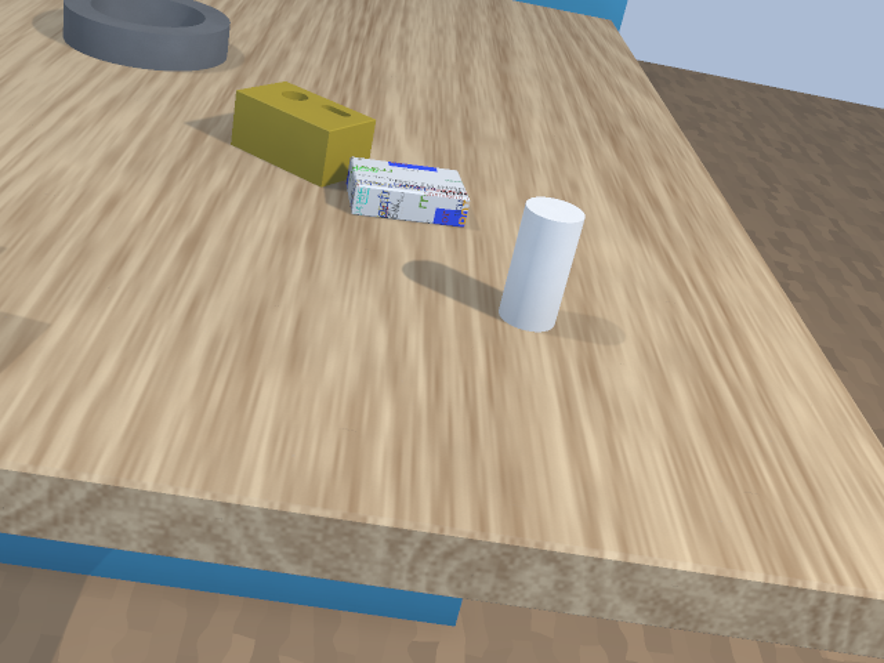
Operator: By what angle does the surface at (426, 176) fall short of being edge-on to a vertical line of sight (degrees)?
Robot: 90
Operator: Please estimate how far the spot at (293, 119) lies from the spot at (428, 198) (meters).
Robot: 0.088
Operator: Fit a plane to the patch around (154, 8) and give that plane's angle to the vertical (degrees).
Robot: 0
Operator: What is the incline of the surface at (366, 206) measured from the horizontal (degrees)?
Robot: 90
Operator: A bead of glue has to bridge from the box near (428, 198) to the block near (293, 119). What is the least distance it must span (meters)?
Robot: 0.005
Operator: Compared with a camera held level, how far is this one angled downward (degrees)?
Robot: 29
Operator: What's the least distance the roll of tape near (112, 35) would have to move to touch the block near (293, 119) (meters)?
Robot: 0.112
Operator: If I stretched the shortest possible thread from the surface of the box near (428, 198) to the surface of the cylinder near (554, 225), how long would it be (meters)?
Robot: 0.080
